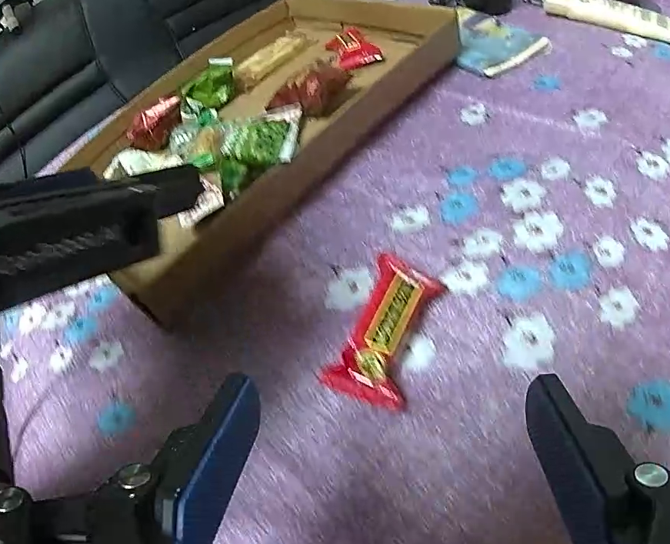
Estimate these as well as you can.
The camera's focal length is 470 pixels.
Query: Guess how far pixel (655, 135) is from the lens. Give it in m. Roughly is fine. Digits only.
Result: 0.24
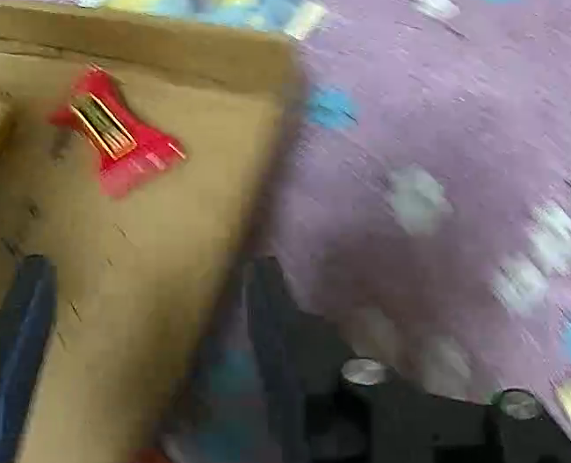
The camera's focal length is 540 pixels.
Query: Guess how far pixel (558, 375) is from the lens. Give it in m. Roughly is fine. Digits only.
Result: 0.18
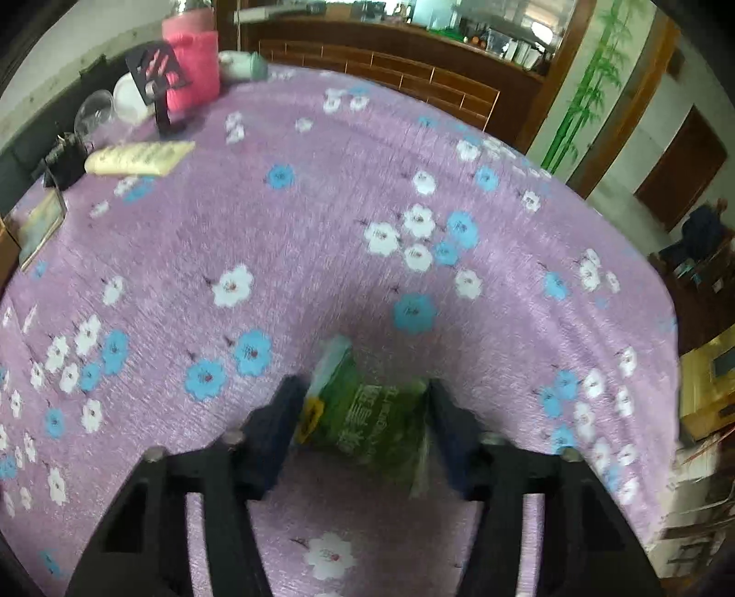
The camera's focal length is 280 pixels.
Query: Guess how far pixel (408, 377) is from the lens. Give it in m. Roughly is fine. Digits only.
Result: 0.13
